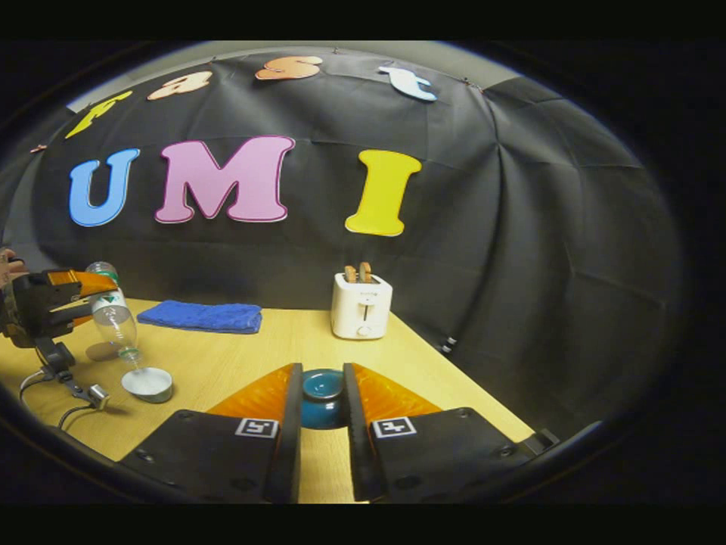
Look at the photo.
Tell me: pixel column 219, row 302 or the lid seen at column 321, row 393, which is nearer the camera? Answer: The lid seen at column 321, row 393.
Estimate the camera's range to the cup seen at column 147, row 384. In m, please. Answer: Roughly 0.166 metres.
Could you estimate how far pixel column 393, row 134 is from the camera (m)? Answer: Roughly 0.499 metres.
